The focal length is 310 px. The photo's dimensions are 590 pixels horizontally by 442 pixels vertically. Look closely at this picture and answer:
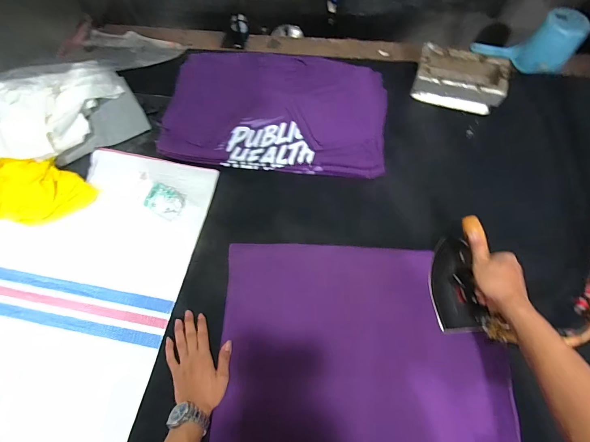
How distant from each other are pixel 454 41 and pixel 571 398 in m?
1.344

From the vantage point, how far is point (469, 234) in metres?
0.564

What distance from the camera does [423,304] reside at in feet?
2.023

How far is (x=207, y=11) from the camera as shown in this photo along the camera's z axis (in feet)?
4.461

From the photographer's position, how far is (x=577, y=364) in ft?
1.280

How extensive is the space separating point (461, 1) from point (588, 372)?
1293mm

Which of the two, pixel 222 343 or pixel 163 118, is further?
pixel 163 118

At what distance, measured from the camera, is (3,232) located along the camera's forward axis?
0.756m

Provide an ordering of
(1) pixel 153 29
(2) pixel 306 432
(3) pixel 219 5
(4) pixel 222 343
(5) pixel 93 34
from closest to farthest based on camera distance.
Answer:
(2) pixel 306 432 → (4) pixel 222 343 → (5) pixel 93 34 → (1) pixel 153 29 → (3) pixel 219 5

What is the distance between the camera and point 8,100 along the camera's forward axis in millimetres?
661

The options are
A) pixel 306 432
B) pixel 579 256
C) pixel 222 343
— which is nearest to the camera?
pixel 306 432

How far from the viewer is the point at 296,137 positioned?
774 mm

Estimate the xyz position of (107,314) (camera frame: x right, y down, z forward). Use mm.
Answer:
(-405, 203, 664)

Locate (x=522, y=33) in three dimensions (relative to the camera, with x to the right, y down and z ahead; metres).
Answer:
(0.844, -0.697, 1.139)

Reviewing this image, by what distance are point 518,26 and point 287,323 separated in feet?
4.453

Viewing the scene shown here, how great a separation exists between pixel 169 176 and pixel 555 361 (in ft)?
2.594

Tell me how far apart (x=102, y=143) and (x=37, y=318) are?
434 millimetres

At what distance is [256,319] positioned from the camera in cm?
58.1

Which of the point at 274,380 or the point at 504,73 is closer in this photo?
the point at 274,380

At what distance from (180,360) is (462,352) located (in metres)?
0.535

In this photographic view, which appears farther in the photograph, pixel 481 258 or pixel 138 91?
pixel 138 91

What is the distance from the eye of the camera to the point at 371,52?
0.982 meters

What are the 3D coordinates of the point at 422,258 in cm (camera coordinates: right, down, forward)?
(26.5, 7.8, 64.1)
